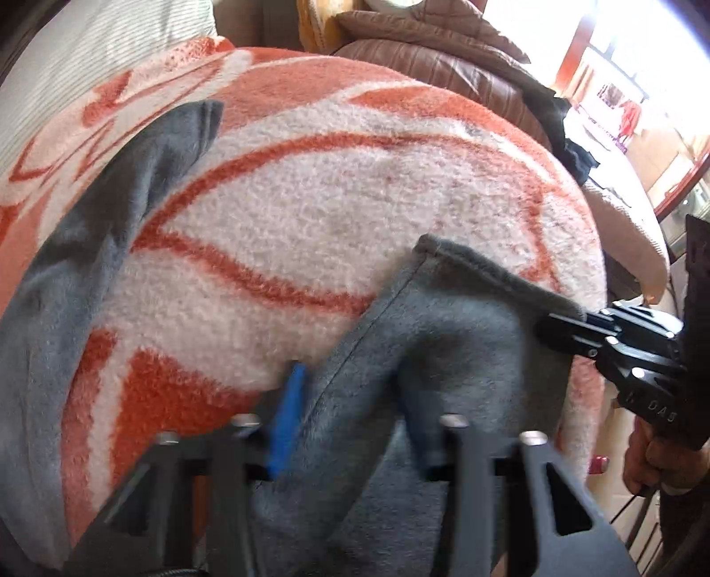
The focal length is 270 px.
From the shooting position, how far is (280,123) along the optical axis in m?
0.181

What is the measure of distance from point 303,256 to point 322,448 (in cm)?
9.5

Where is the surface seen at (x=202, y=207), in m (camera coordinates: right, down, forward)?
(-0.091, -0.056, 0.143)

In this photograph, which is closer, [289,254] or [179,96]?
[289,254]

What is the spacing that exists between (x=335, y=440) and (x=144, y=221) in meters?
0.170

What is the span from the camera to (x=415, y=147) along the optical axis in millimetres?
193

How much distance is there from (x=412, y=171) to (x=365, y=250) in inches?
3.21

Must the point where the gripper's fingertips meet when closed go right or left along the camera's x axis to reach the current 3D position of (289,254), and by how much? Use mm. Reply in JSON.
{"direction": "left", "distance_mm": 32}

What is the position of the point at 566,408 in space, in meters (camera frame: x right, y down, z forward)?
(0.125, 0.064, 0.112)

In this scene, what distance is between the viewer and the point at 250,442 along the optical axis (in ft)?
0.225

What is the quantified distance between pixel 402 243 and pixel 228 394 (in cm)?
12.2

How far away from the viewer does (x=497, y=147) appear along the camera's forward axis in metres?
0.216

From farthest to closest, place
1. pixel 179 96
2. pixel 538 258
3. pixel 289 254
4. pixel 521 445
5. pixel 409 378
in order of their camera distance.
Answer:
1. pixel 179 96
2. pixel 538 258
3. pixel 289 254
4. pixel 409 378
5. pixel 521 445

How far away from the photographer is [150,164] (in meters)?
0.112

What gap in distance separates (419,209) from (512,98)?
72.9 cm

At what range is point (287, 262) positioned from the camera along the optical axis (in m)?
0.140

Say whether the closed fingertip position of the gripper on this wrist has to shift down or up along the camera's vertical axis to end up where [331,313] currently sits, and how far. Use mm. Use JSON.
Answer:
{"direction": "up", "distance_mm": 27}

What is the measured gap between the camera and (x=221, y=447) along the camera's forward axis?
0.063 metres

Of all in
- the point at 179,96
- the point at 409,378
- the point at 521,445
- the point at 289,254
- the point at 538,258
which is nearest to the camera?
the point at 521,445

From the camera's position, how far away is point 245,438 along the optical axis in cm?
6.8

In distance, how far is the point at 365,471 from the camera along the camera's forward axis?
97mm

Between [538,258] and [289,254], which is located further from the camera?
[538,258]

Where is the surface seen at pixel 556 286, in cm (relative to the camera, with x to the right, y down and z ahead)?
(15.3, -0.9, 16.0)

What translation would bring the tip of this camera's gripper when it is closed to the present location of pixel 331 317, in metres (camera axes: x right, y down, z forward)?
(-0.009, -0.026, 0.002)

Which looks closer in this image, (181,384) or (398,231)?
(181,384)

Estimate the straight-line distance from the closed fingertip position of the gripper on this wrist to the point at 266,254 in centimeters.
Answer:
7.4
